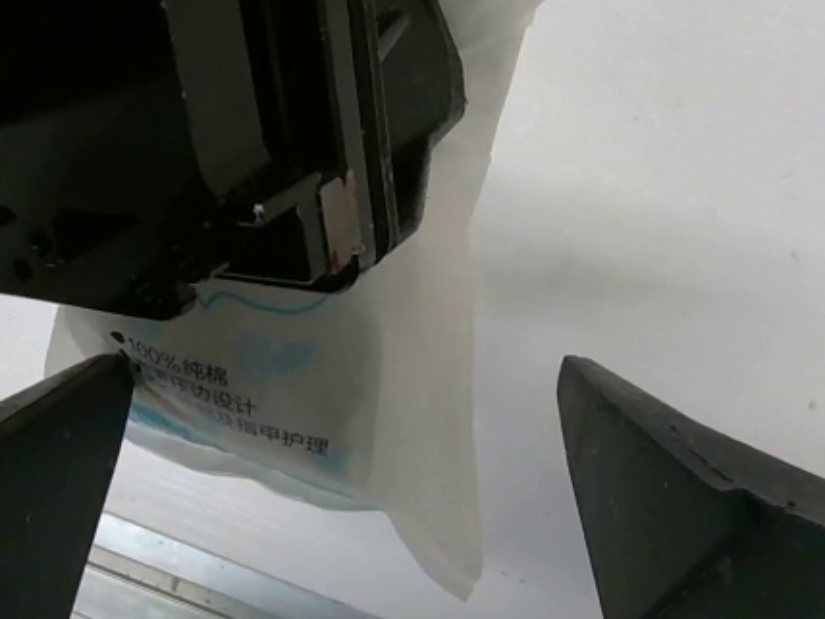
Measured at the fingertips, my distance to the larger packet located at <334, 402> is 1.7cm.
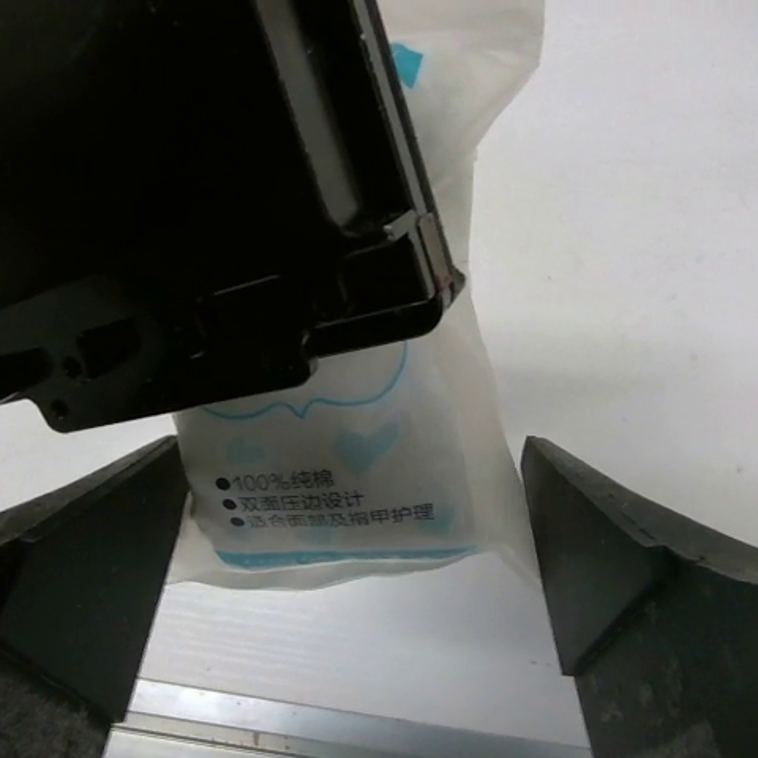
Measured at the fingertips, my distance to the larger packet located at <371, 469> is 2.5cm.
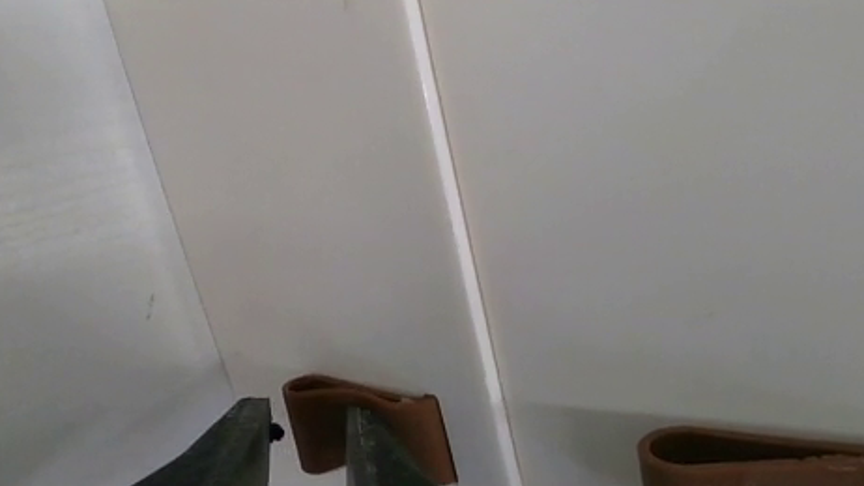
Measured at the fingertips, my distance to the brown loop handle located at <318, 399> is 0.6cm.
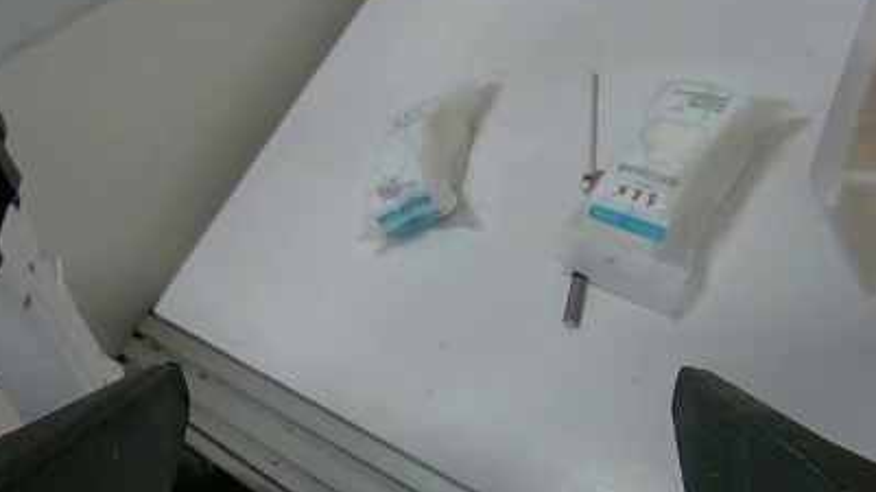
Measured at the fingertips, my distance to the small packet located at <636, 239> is 43.8cm.
